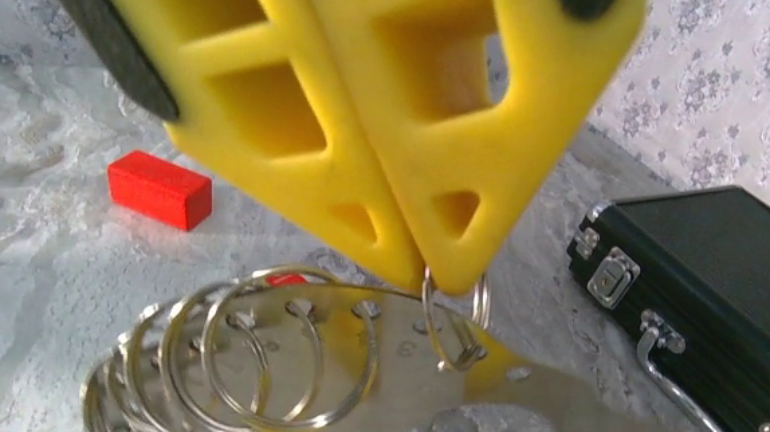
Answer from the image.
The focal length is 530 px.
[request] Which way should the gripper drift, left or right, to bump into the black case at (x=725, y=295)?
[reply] Right
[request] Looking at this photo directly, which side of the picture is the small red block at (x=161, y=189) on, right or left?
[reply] Left
